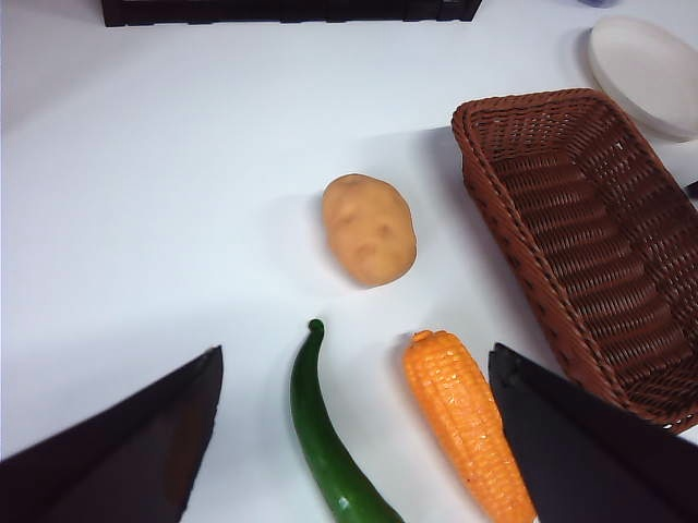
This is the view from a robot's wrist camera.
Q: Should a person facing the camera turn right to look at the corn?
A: no
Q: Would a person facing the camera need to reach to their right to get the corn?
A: no
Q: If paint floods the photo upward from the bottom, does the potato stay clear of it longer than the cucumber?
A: yes
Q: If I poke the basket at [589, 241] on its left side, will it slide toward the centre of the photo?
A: no
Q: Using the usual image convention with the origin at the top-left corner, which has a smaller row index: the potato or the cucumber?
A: the potato
